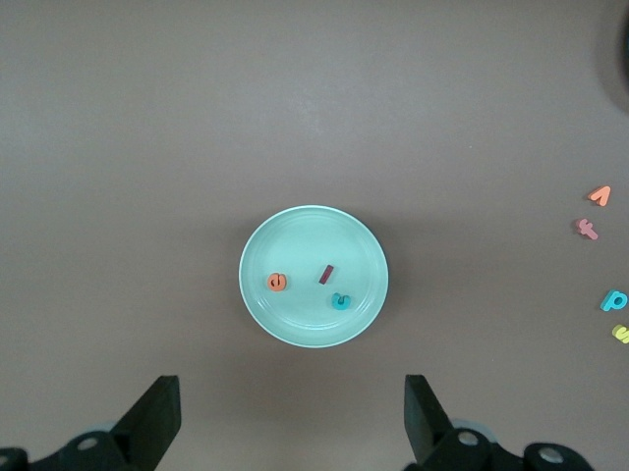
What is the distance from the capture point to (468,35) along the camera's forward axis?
45.7cm

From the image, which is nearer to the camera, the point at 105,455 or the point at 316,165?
the point at 105,455

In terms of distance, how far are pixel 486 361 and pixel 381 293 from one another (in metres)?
0.20

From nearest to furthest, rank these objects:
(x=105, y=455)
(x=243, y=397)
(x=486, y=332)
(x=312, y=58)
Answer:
(x=105, y=455) < (x=312, y=58) < (x=486, y=332) < (x=243, y=397)

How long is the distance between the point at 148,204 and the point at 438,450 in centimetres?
50.1

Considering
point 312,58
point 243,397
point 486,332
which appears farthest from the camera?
point 243,397

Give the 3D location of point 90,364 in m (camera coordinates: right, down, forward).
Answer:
(-0.343, 0.189, 0.572)

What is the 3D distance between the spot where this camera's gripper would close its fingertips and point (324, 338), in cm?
37.1

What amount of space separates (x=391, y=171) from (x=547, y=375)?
37.6cm

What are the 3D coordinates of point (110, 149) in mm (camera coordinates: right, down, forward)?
(-275, -120, 502)

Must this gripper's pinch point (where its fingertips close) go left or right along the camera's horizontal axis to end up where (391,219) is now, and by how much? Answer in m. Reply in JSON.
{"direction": "right", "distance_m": 0.109}

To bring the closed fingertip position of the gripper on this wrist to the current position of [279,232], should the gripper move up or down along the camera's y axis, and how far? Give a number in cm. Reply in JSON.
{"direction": "up", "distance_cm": 7.3}

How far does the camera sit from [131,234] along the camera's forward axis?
20.68 inches

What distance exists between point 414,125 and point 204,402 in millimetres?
502

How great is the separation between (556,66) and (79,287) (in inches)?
27.61

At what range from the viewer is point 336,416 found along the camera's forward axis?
0.57m

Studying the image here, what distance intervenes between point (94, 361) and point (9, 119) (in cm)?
35.8

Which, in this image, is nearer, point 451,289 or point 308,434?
point 451,289

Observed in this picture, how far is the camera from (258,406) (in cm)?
57.6

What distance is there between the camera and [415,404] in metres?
0.13

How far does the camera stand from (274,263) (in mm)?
523

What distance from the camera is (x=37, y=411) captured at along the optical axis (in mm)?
593

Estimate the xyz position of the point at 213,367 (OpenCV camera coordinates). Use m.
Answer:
(-0.155, 0.190, 0.565)

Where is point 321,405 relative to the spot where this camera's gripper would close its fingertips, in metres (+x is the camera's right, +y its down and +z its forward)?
(0.017, 0.188, 0.408)

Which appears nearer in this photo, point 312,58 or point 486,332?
point 312,58

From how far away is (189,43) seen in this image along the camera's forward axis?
0.47 meters

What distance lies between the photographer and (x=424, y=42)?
0.46m
